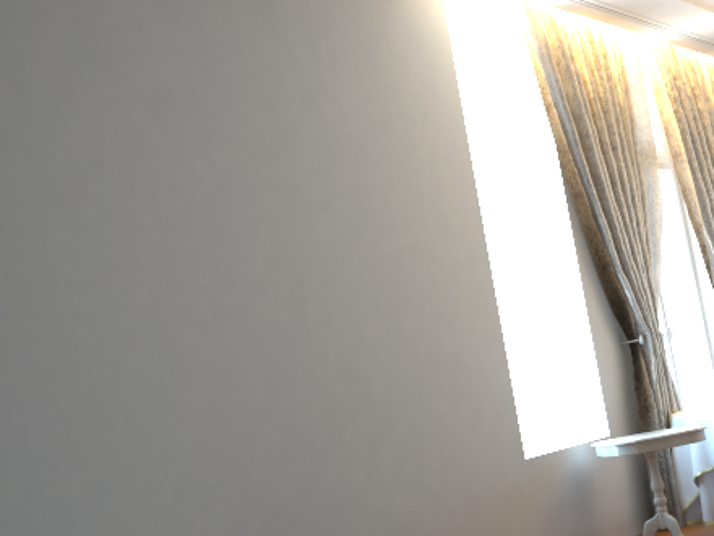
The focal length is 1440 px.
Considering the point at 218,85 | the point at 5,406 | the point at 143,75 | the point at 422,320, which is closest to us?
the point at 5,406

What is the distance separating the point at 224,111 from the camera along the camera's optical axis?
7727 millimetres

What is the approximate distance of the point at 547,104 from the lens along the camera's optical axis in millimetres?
10910

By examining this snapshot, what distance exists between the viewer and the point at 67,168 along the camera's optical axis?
6.69 meters

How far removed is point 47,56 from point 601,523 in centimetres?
564

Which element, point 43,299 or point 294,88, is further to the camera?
point 294,88

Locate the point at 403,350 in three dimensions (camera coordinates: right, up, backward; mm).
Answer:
(281, -493, -8709)

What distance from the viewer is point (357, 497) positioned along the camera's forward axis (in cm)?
805

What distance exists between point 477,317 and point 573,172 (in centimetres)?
197

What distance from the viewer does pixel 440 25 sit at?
9.89 meters

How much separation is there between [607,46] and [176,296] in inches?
242

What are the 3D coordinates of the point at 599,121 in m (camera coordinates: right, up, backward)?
(1.95, 1.18, -11.43)

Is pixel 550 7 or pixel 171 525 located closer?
pixel 171 525

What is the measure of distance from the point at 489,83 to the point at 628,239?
1.66 meters

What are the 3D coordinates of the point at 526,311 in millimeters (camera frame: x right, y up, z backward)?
(1323, -335, -11190)

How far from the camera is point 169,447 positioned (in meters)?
6.90

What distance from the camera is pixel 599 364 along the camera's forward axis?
10907 mm

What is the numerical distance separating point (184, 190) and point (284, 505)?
1.70 metres

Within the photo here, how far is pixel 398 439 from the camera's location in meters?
8.48

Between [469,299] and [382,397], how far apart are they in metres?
1.32

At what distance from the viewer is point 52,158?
663 cm

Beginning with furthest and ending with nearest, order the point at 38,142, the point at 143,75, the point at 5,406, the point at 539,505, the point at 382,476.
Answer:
the point at 539,505 > the point at 382,476 > the point at 143,75 > the point at 38,142 > the point at 5,406

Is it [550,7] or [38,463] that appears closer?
[38,463]
